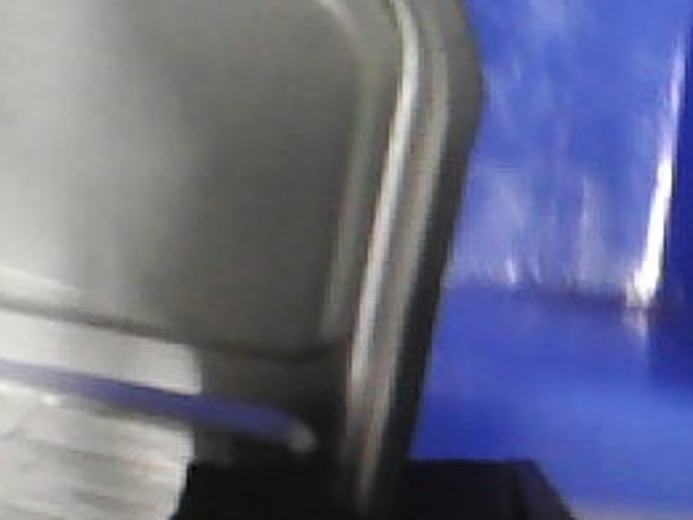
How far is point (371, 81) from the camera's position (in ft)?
0.386

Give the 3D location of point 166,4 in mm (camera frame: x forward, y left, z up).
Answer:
(120, 17, 24)

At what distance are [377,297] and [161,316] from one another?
0.021m

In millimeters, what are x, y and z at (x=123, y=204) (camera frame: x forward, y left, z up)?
(124, 21, 5)

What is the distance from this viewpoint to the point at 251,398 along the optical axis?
4.79 inches

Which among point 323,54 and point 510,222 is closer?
point 323,54

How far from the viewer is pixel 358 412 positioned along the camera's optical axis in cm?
11.5

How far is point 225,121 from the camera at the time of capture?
12.1cm

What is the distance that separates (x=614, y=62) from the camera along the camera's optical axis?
326 millimetres

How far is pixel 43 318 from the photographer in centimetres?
12.6

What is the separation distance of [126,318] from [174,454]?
0.014m

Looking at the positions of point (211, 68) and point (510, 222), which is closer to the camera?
point (211, 68)

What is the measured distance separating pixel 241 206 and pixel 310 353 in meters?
0.015

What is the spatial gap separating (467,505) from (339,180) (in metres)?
0.033

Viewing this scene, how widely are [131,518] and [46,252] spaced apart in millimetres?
27

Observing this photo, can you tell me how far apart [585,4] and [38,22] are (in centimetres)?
22.7

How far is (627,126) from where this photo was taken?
32.3 cm

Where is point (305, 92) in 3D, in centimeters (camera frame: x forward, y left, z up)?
(11.9, 0.4, 1.5)

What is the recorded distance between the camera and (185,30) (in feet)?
0.394

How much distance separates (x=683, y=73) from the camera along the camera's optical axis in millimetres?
330
